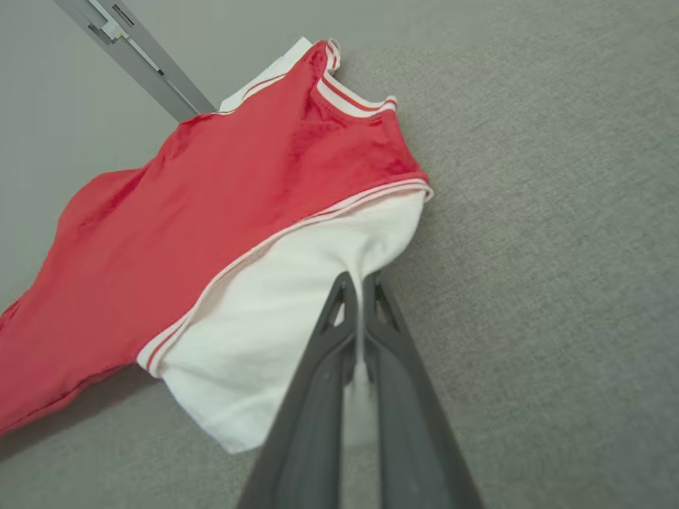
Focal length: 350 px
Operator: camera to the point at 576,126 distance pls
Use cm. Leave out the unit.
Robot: 17.0
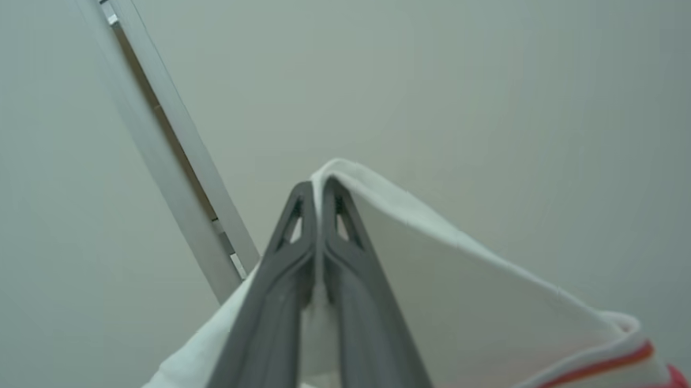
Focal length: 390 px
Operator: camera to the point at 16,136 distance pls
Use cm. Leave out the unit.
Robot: 47.0
